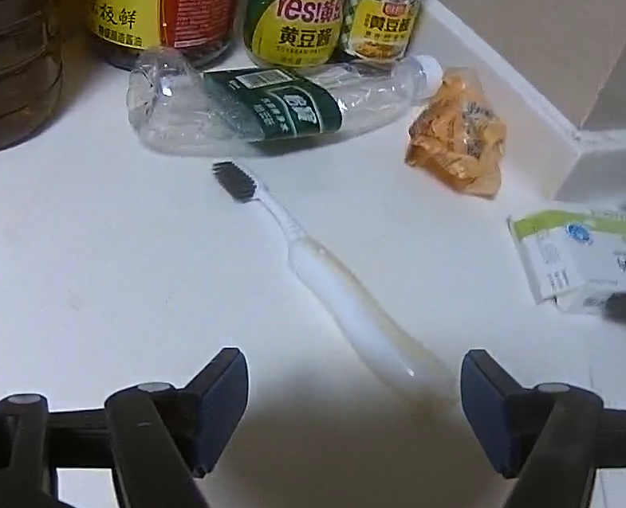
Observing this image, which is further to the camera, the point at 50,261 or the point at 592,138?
the point at 592,138

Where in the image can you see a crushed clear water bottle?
(277, 103)

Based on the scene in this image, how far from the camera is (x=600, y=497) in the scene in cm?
23.1

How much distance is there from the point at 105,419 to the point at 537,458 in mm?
70

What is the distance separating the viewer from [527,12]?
35.8 cm

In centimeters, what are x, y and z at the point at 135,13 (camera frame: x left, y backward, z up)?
(11.6, -34.6, 15.2)

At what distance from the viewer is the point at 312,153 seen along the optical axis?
1.189 feet

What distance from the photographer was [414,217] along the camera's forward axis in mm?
339

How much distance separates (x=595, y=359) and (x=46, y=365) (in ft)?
0.886

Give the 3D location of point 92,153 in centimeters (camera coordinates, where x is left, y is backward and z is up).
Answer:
(12.7, -32.2, 5.6)

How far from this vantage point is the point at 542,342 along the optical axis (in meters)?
0.292

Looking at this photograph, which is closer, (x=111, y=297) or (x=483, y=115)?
(x=111, y=297)

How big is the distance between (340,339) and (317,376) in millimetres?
24

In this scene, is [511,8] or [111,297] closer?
[111,297]

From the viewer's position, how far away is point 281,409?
0.241 metres

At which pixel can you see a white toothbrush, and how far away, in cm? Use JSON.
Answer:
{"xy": [324, 270], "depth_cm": 28.8}

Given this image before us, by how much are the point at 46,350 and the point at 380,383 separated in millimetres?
146

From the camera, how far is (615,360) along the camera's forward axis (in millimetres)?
292

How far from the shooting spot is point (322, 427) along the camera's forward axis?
0.239m
